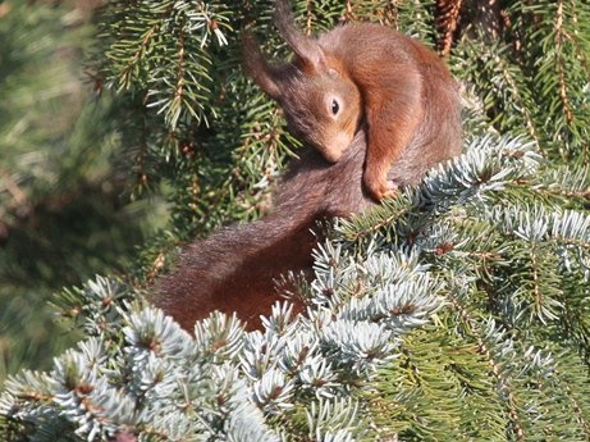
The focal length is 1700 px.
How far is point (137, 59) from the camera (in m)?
0.90
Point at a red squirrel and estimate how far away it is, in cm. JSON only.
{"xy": [344, 169], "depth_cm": 93.0}
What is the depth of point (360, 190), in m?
0.92
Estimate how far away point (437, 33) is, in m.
0.98
